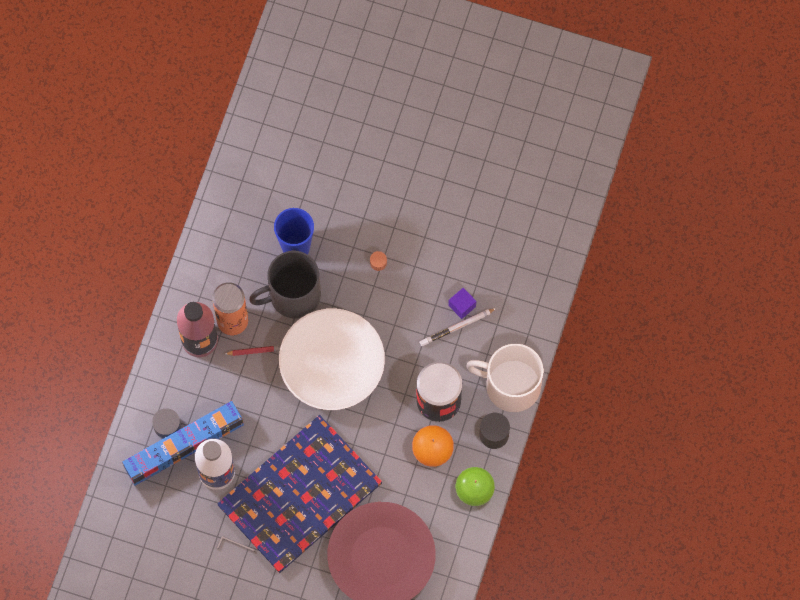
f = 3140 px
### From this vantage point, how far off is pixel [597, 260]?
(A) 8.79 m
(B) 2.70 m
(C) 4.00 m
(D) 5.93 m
D

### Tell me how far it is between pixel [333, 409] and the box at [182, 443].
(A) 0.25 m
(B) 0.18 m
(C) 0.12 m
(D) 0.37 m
A

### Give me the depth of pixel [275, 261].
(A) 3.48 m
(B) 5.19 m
B

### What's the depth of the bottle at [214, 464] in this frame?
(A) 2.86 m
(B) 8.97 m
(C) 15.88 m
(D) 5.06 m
D

